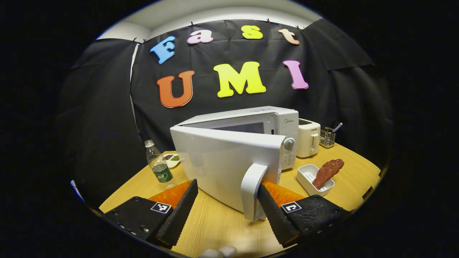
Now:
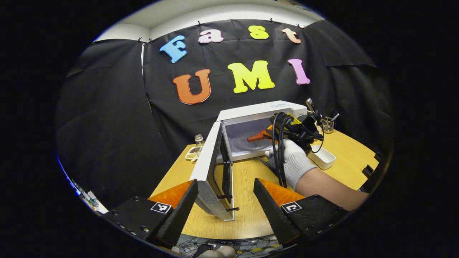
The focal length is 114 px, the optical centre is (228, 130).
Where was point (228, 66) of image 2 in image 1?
[215, 68]
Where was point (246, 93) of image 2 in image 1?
[232, 97]
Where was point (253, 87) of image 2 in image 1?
[240, 91]
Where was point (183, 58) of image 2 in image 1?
[170, 59]
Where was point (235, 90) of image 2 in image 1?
[219, 94]
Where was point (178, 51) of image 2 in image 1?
[166, 51]
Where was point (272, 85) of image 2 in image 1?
[263, 89]
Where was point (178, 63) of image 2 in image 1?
[164, 64]
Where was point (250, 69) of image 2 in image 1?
[238, 71]
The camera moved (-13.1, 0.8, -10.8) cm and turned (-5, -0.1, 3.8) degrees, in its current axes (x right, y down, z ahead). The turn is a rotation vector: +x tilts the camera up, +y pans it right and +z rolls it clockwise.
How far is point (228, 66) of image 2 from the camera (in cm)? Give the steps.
In image 1: (215, 68)
Lens distortion: too large to triangulate
Depth ≈ 74.4 cm
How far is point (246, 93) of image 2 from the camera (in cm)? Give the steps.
In image 1: (232, 97)
Lens distortion: too large to triangulate
Depth ≈ 81.8 cm
